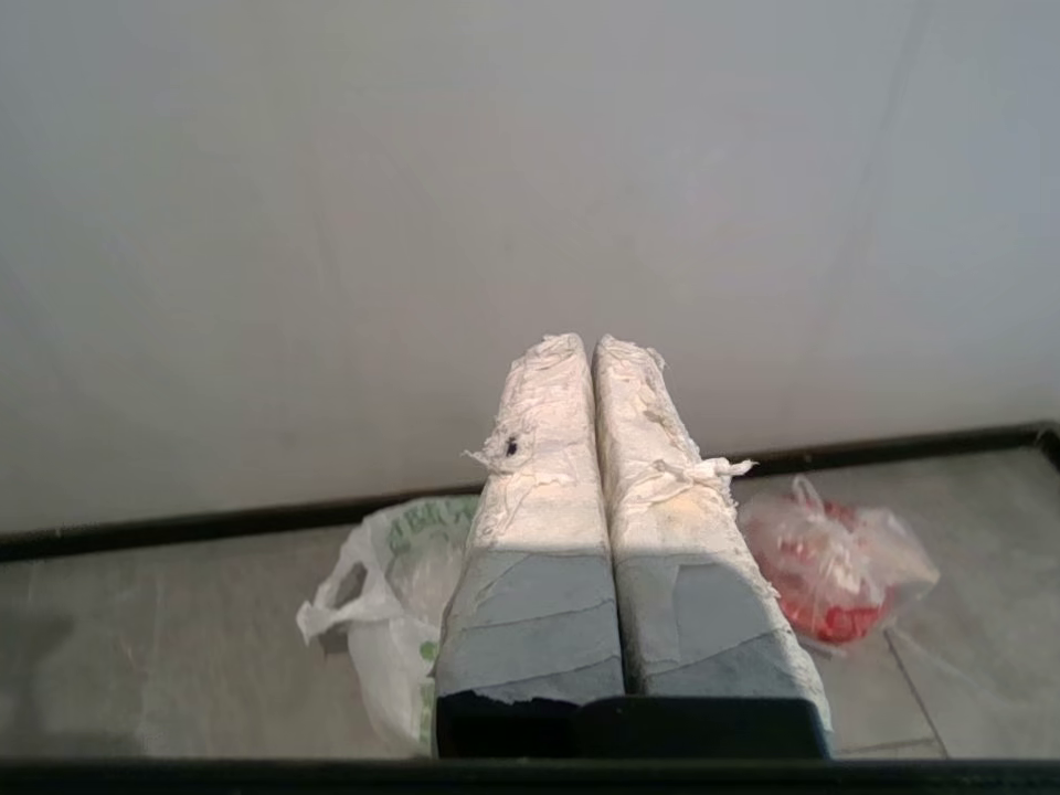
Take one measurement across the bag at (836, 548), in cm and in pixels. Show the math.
Physical span ≈ 18.7 cm
Opposite edges: (798, 477), (880, 627)
Apparent span = √((880 − 798)² + (627 − 477)²) = 171 px
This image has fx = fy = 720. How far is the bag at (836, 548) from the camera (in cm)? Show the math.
Depth = focal length × physical span / apparent span = 720 × 18.7 / 171 = 78.7 cm
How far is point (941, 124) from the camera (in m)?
0.667
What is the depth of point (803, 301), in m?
0.797
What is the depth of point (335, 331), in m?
0.744
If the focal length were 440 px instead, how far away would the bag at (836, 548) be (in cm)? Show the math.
Depth = focal length × physical span / apparent span = 440 × 18.7 / 171 = 48.1 cm
